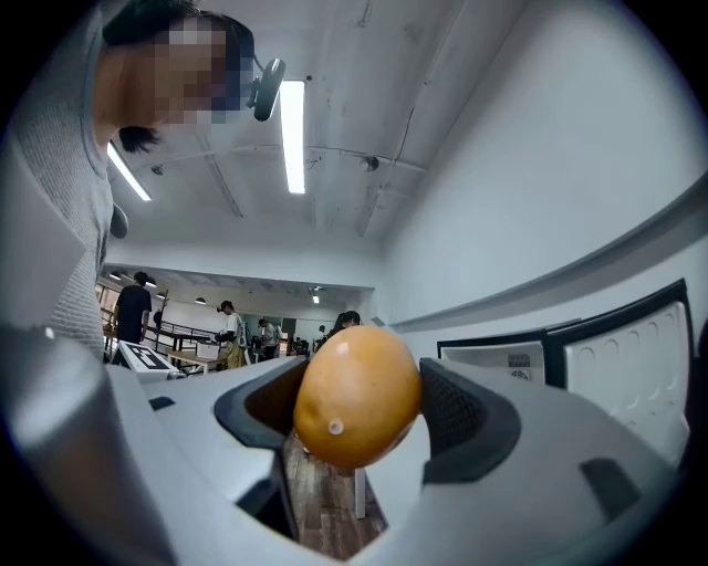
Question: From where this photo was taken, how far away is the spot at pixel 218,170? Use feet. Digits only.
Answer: 5.6

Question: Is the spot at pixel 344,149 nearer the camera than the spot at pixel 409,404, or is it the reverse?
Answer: spot at pixel 409,404

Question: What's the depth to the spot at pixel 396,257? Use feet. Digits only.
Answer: 8.6

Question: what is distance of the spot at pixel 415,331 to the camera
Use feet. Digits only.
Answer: 7.0

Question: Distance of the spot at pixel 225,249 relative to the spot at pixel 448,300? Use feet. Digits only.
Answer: 11.2

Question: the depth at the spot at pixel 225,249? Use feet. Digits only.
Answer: 8.1

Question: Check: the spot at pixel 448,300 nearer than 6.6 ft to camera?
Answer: Yes.

